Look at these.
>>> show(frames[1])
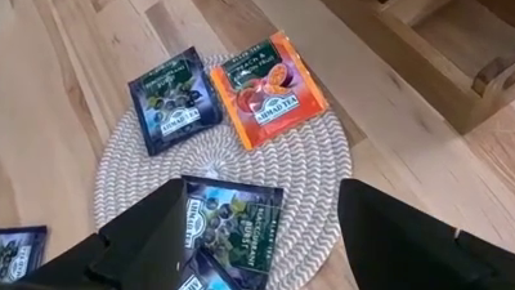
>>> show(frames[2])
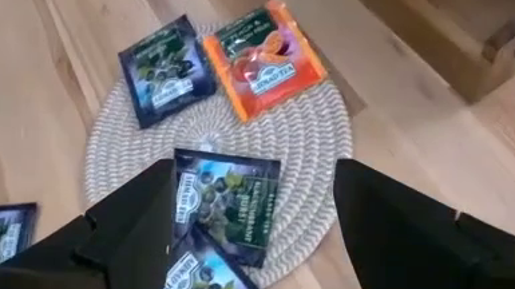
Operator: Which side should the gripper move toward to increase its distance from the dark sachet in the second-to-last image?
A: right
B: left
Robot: A
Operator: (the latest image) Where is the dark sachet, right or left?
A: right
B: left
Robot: B
